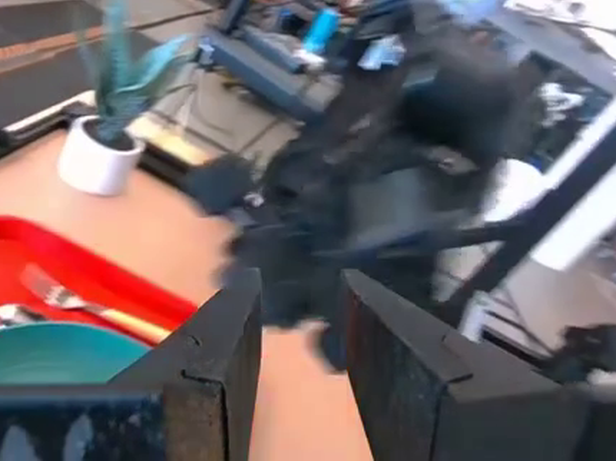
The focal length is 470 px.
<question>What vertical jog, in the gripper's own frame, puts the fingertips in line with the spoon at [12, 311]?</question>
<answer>0.197 m down</answer>
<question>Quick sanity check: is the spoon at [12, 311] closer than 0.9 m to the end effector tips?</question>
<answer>yes</answer>
